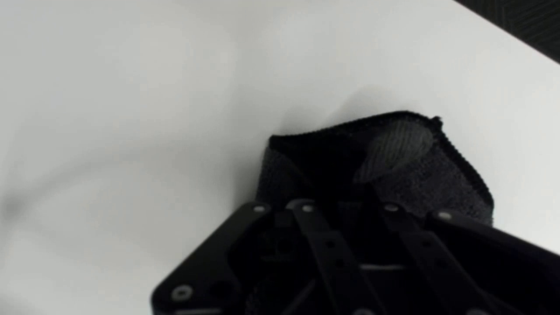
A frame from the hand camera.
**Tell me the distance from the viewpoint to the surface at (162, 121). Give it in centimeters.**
About 17.3 centimeters from the camera.

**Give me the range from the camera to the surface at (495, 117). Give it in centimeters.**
Looks like 18.6 centimeters.

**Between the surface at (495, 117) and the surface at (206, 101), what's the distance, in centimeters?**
It's about 16.6 centimeters.

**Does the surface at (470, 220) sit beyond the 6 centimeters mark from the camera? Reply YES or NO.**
YES.

